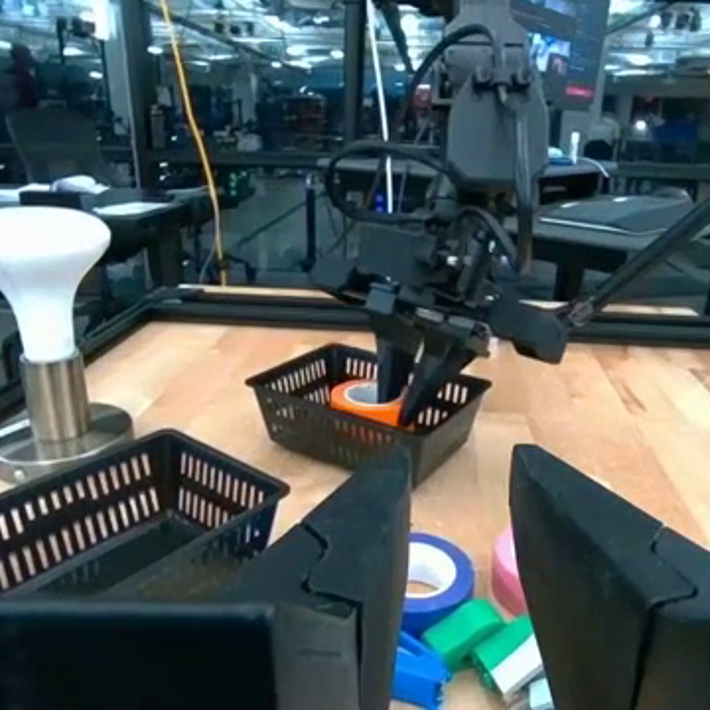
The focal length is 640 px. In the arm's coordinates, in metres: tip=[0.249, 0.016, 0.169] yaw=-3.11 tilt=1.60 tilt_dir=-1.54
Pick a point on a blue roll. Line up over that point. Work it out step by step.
Blue roll: at (442, 570)
Where the gripper would land: below the image
Error right in the image ~ 0.021 m
Error up in the image ~ 0.193 m
Image right, in the arm's axes = (cos(yaw), sin(yaw)) = (cos(-3.11), sin(-3.11)) = (-1.000, -0.032)
Image up, in the arm's axes = (-sin(yaw), cos(yaw)) = (0.032, -1.000)
Move = error right * image right + error up * image up = 0.021 * (-1.000, -0.032) + 0.193 * (0.032, -1.000) = (-0.015, -0.194) m
Target = tip + move = (0.249, 0.016) + (-0.015, -0.194) = (0.234, -0.178) m
Length of the move = sqrt((-0.015)**2 + (-0.194)**2) = 0.195 m
Lined up to begin with (within 0.02 m)? 0.195 >= 0.02, so no
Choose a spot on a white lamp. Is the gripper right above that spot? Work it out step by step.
White lamp: at (30, 247)
Where the gripper would land: below the image
Error right in the image ~ -0.241 m
Error up in the image ~ 0.301 m
Image right, in the arm's axes = (cos(yaw), sin(yaw)) = (cos(-3.11), sin(-3.11)) = (-1.000, -0.032)
Image up, in the arm's axes = (-sin(yaw), cos(yaw)) = (0.032, -1.000)
Move = error right * image right + error up * image up = -0.241 * (-1.000, -0.032) + 0.301 * (0.032, -1.000) = (0.251, -0.293) m
Target = tip + move = (0.249, 0.016) + (0.251, -0.293) = (0.500, -0.277) m
Length of the move = sqrt(0.251**2 + (-0.293)**2) = 0.386 m
Lined up (within 0.02 m)? 0.386 >= 0.02, so no
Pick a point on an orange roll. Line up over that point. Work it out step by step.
Orange roll: at (355, 393)
Where the gripper would land: below the image
Error right in the image ~ -0.038 m
Error up in the image ~ 0.357 m
Image right, in the arm's axes = (cos(yaw), sin(yaw)) = (cos(-3.11), sin(-3.11)) = (-1.000, -0.032)
Image up, in the arm's axes = (-sin(yaw), cos(yaw)) = (0.032, -1.000)
Move = error right * image right + error up * image up = -0.038 * (-1.000, -0.032) + 0.357 * (0.032, -1.000) = (0.049, -0.356) m
Target = tip + move = (0.249, 0.016) + (0.049, -0.356) = (0.298, -0.340) m
Length of the move = sqrt(0.049**2 + (-0.356)**2) = 0.359 m
Lined up to begin with (within 0.02 m)? 0.359 >= 0.02, so no
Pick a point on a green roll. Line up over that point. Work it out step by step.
Green roll: at (474, 622)
Where the gripper would land: below the image
Error right in the image ~ 0.033 m
Error up in the image ~ 0.150 m
Image right, in the arm's axes = (cos(yaw), sin(yaw)) = (cos(-3.11), sin(-3.11)) = (-1.000, -0.032)
Image up, in the arm's axes = (-sin(yaw), cos(yaw)) = (0.032, -1.000)
Move = error right * image right + error up * image up = 0.033 * (-1.000, -0.032) + 0.150 * (0.032, -1.000) = (-0.028, -0.151) m
Target = tip + move = (0.249, 0.016) + (-0.028, -0.151) = (0.221, -0.135) m
Length of the move = sqrt((-0.028)**2 + (-0.151)**2) = 0.154 m
Lined up to begin with (within 0.02 m)? 0.154 >= 0.02, so no
